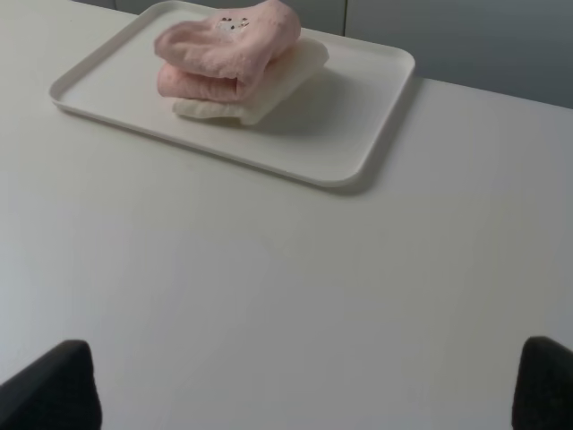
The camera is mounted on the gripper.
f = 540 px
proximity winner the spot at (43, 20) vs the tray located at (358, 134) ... tray located at (358, 134)
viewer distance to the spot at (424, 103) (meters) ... 0.50
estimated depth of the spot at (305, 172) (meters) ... 0.45
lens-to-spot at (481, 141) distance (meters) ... 0.46
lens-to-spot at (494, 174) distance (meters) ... 0.44
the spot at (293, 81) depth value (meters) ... 0.44
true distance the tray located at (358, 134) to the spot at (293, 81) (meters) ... 0.08
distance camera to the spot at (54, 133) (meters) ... 0.48
